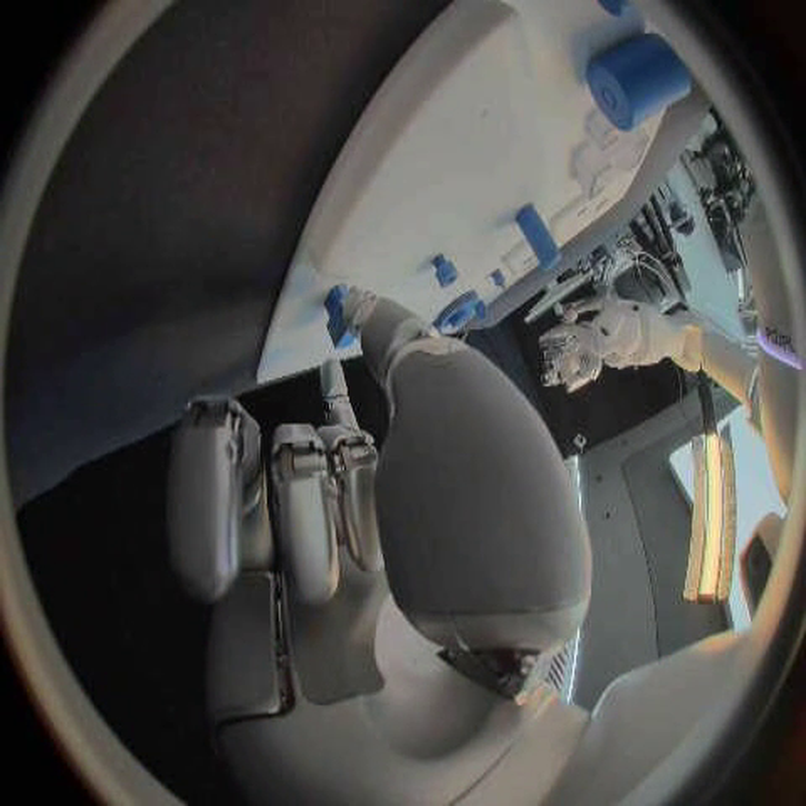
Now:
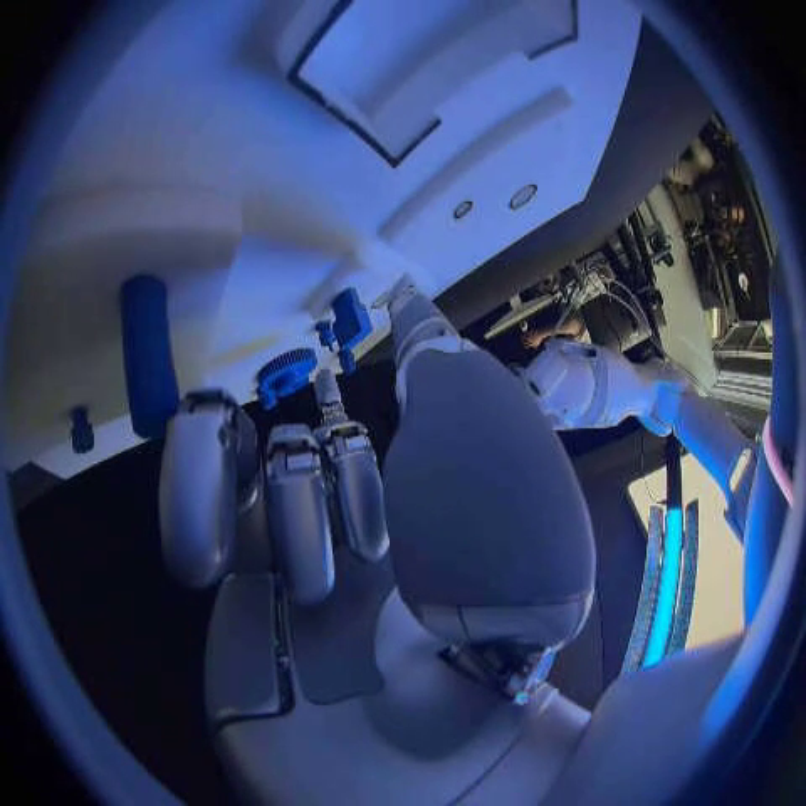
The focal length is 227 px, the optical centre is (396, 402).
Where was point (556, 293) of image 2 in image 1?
[589, 271]
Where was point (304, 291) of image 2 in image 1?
[515, 243]
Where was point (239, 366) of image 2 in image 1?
[451, 291]
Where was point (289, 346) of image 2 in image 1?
[473, 285]
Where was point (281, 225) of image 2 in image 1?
[545, 207]
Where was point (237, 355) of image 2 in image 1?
[464, 278]
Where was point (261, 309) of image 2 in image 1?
[502, 247]
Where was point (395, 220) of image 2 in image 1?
[560, 214]
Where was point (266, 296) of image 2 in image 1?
[511, 239]
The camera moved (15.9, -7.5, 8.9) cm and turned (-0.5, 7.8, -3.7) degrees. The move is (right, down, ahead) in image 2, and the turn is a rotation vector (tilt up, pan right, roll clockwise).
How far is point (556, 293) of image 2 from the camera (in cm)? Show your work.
Same point in image 1: (589, 271)
Lens distortion: too large to triangulate
Estimated depth ≈ 117.4 cm
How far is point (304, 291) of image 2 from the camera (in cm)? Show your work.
Same point in image 1: (515, 243)
Lens distortion: too large to triangulate
Estimated depth ≈ 12.1 cm
